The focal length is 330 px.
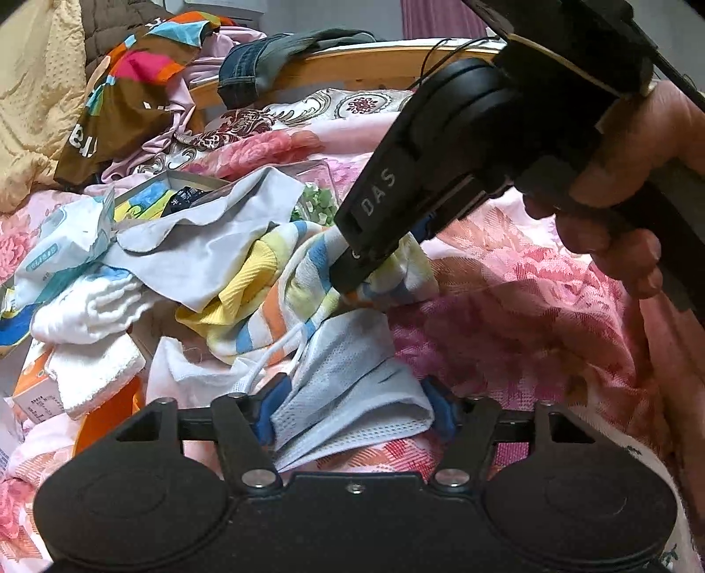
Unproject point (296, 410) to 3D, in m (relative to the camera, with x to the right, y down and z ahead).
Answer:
(-0.023, 0.041, 0.123)

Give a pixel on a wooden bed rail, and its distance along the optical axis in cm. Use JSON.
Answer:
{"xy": [352, 66], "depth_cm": 45.4}

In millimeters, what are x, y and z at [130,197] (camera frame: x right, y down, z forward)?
(-368, -175, 426)

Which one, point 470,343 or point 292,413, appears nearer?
point 292,413

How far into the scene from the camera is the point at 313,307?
0.167 meters

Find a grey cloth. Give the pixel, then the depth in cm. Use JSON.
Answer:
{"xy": [207, 247], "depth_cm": 19.0}

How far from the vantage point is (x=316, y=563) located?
3.9 cm

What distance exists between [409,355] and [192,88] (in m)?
0.729

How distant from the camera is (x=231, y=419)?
0.083 m

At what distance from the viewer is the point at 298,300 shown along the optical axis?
0.543 ft

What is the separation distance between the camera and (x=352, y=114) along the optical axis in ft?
1.341

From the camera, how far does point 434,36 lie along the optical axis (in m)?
1.943

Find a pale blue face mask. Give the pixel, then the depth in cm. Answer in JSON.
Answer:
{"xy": [352, 396], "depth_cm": 13.2}

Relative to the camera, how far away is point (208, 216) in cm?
18.9

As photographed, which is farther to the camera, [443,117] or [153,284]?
[153,284]

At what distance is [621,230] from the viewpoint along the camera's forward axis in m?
0.086

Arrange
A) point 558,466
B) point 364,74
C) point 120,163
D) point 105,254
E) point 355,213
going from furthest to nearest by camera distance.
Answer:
point 120,163 > point 364,74 > point 105,254 > point 355,213 > point 558,466

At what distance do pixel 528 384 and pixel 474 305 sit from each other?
0.057m

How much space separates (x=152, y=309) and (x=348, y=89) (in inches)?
19.81
